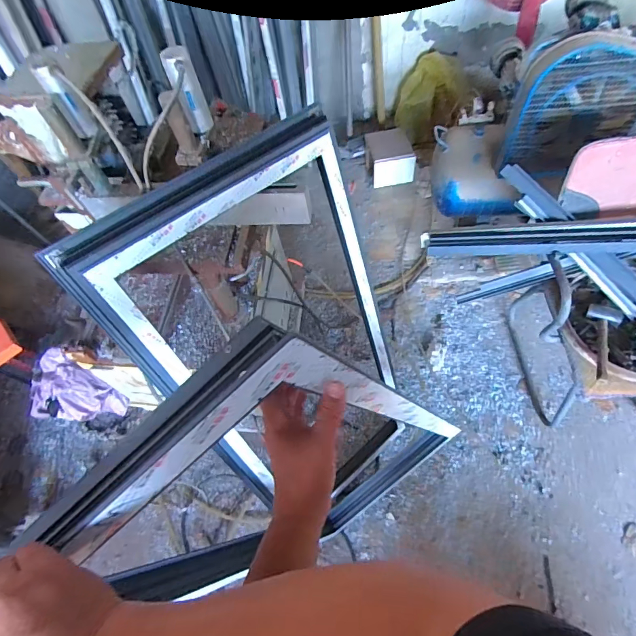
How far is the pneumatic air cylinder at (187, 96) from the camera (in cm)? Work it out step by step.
Edge pixels: (169, 46), (204, 134)
Real size ≈ 16.2 cm
Size in pixels = √((204 − 169)² + (134 − 46)²) = 95 px
Focal length ≈ 400 px
Depth = focal length × real size ÷ size in pixels = 400 × 16.2 ÷ 95 = 68.2 cm
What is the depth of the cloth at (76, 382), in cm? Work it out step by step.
Edge pixels: (30, 400), (129, 400)
Real size ≈ 34.8 cm
Size in pixels = 129 − 30 = 99 px
Depth = focal length × real size ÷ size in pixels = 400 × 34.8 ÷ 99 = 140.6 cm
